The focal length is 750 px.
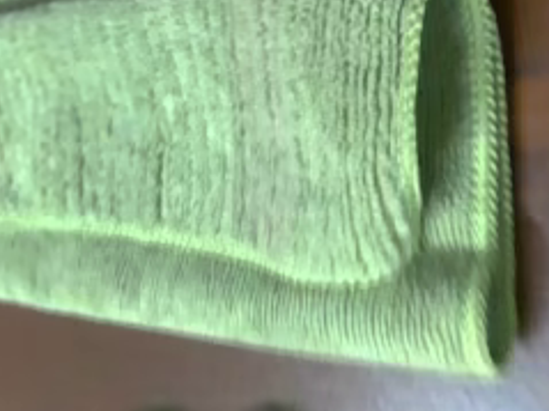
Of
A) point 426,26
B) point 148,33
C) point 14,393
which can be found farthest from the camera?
point 14,393

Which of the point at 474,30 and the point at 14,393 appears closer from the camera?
the point at 474,30

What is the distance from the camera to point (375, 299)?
0.582 ft

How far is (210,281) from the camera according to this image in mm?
209

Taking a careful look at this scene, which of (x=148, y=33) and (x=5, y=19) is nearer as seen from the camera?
(x=148, y=33)

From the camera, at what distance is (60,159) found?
0.241 meters

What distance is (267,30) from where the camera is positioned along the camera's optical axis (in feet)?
0.587

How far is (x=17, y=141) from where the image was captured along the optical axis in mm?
257

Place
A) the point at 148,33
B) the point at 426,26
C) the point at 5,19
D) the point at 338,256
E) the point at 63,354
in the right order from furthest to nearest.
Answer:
the point at 63,354, the point at 5,19, the point at 148,33, the point at 338,256, the point at 426,26

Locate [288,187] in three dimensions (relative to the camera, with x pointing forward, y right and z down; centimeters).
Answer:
(18.5, 0.3, -0.5)

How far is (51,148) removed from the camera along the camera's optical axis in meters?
0.243

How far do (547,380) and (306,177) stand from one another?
2.85 inches

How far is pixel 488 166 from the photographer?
0.170 metres

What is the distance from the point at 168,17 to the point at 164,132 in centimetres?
3.5

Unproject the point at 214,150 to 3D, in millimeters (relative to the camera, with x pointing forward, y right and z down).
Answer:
(207, -17, -15)

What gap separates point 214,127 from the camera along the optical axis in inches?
8.07

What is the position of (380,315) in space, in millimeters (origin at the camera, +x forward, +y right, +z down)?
(176, 24, 25)

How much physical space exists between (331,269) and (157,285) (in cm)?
6.5

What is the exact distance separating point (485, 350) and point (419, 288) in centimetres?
1.9

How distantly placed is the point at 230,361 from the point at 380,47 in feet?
0.381

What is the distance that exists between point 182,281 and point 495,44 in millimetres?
106

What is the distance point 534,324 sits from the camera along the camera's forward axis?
17.8 centimetres

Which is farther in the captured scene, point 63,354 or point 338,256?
point 63,354
